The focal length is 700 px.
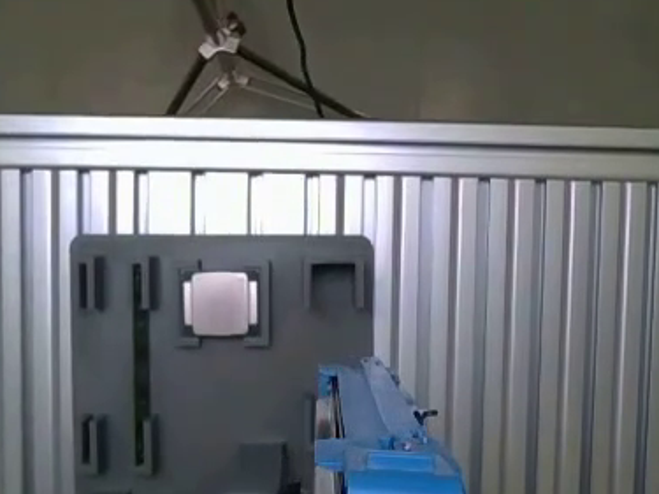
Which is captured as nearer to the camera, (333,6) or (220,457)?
(220,457)

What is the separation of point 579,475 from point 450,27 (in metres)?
1.013

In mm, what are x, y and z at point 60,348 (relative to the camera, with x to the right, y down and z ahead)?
(-187, 71, 475)

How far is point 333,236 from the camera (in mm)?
477

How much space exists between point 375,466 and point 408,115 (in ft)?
4.040

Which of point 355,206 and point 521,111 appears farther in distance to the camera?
point 521,111

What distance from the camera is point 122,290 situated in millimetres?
465

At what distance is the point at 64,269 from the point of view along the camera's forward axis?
1.562ft

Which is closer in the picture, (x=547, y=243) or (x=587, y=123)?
(x=547, y=243)

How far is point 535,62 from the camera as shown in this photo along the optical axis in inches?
52.30

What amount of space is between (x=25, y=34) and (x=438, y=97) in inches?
30.50

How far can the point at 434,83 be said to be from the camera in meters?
1.317

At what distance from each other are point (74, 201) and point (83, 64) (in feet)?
3.046

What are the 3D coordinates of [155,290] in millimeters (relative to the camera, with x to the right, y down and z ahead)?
(-116, 30, 462)

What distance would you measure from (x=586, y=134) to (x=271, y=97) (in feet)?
2.707

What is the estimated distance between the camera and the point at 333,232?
48.5cm

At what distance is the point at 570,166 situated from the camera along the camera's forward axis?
0.496m

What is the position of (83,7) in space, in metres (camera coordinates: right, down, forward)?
(-0.457, -0.442, 1.317)

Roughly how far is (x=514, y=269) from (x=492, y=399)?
92 millimetres

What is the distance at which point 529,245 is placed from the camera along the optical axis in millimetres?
492

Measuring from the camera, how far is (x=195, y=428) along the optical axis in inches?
18.37
